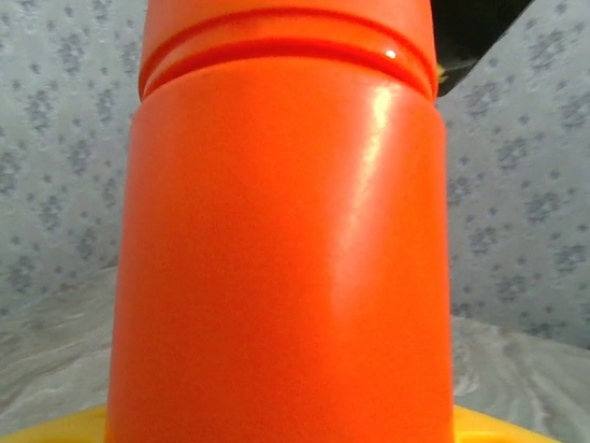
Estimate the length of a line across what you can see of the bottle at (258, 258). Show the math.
Real size ≈ 4.6 cm
Opposite edges: (120, 258), (447, 258)
Size in the image = 447 − 120 = 327 px
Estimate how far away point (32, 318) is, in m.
0.50
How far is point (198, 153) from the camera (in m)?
0.05
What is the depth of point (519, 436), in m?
0.07
